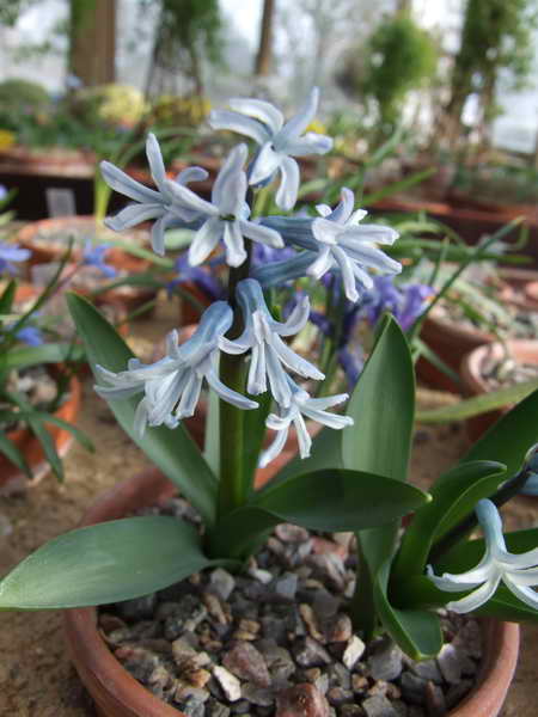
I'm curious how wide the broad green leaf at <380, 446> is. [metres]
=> roughly 0.018 metres
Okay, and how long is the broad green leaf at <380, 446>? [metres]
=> roughly 0.086 metres
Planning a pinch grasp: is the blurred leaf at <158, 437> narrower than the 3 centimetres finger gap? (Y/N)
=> Y
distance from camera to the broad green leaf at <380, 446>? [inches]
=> roughly 11.2 inches
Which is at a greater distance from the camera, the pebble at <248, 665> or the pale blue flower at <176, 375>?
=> the pebble
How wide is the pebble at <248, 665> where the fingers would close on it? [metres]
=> roughly 0.009 metres
